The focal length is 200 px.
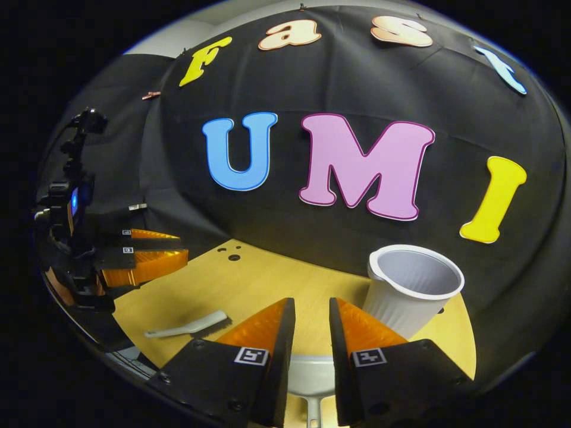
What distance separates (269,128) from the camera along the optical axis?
0.471 meters

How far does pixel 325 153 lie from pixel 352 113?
0.439 feet

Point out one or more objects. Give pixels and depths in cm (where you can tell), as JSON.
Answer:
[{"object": "garbage bin", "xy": [411, 285]}, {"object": "dustpan", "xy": [310, 374]}, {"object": "small broom", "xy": [206, 321], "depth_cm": 37.8}]

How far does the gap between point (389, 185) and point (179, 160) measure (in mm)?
814

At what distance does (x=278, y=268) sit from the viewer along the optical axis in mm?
676

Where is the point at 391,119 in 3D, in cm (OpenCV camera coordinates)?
(22.5, -24.4, 32.5)

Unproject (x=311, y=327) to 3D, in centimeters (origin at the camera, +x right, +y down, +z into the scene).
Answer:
(5.6, 32.9, 39.9)

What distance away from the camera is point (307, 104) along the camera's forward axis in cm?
39.1

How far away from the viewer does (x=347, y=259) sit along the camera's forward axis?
0.587m

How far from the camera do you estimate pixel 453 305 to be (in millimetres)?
401

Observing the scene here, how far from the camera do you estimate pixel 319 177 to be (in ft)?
1.613

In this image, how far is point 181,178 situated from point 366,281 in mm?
909

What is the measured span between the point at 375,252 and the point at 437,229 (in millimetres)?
224

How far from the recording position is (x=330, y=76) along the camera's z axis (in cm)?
32.7

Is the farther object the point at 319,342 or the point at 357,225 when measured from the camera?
the point at 357,225

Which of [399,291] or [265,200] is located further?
[265,200]

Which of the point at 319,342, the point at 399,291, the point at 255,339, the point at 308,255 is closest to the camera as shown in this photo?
the point at 255,339

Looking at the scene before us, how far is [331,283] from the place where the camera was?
0.581 m
